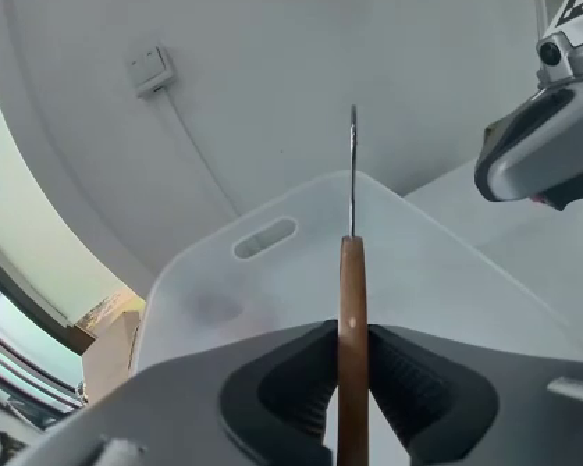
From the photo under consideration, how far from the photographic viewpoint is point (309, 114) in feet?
1.60

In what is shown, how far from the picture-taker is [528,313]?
0.595ft

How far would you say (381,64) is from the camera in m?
0.44

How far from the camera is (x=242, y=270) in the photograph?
0.29 meters

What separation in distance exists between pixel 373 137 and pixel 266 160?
1.039 ft

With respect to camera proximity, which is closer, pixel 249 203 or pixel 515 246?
pixel 515 246

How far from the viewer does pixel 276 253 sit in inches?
11.27

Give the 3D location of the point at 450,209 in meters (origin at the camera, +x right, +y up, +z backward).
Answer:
(0.367, 0.055, -0.397)

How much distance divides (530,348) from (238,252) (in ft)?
1.43

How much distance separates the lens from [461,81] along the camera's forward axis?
19.28 inches

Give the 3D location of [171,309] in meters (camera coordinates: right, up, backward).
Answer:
(-0.140, -0.086, -0.234)

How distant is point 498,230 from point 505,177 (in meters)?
0.38

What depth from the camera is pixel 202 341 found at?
9.86 inches

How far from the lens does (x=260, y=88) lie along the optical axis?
17.17 inches

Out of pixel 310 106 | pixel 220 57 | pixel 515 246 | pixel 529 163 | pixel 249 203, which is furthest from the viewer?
pixel 249 203

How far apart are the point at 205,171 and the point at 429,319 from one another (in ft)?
1.85

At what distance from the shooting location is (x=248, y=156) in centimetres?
51.3

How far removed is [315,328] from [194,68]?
0.54 meters

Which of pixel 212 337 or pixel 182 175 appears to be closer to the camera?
pixel 212 337

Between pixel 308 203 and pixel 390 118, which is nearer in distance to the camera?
pixel 308 203

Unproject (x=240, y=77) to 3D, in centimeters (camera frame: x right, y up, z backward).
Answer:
(-13.3, 34.0, -41.5)

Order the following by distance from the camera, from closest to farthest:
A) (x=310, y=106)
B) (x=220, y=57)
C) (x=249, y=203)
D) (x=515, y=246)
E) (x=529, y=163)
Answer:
(x=529, y=163) → (x=515, y=246) → (x=220, y=57) → (x=310, y=106) → (x=249, y=203)

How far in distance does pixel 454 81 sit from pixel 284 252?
0.82 metres
